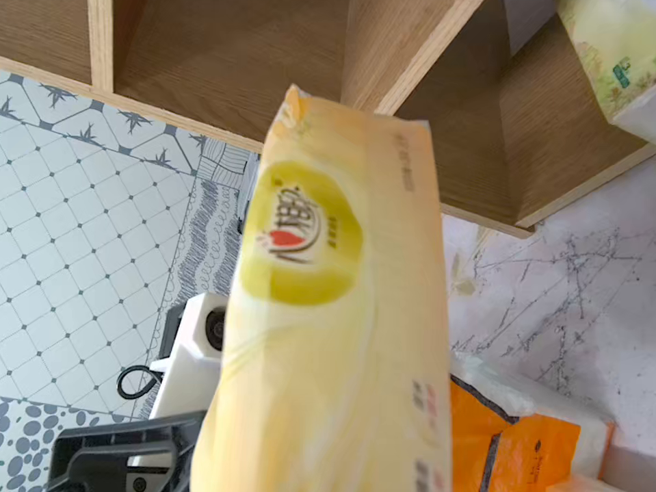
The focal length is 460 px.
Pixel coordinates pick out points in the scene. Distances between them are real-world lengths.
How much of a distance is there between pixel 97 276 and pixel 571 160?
642mm

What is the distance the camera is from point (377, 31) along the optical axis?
0.954 feet

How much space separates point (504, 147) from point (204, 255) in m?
0.511

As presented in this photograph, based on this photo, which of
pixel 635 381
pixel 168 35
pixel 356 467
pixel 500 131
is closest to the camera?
pixel 356 467

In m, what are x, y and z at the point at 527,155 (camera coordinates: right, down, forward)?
(0.157, -0.067, 0.359)

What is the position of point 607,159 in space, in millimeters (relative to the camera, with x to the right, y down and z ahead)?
(178, -52, 290)

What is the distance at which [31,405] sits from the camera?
0.646 meters

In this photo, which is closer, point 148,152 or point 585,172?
point 585,172

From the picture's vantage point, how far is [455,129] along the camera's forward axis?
37.0 cm

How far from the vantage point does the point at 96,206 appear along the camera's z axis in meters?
0.697

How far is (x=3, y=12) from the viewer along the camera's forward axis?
10.02 inches

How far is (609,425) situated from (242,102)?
0.290m

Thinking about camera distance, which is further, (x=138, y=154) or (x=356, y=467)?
(x=138, y=154)

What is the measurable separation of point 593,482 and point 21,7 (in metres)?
0.401

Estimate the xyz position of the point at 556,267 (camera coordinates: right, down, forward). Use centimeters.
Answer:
(16.7, 1.4, 33.6)

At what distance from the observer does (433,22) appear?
21.3 centimetres

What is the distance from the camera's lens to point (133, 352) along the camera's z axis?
696 millimetres

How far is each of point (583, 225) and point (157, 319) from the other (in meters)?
0.602

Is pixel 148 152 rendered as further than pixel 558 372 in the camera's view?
Yes

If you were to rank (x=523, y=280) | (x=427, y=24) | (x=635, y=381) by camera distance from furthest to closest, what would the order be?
(x=523, y=280)
(x=635, y=381)
(x=427, y=24)

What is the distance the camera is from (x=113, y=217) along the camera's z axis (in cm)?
70.4

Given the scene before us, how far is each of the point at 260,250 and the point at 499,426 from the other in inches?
9.61

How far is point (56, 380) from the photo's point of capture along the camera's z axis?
2.161 feet
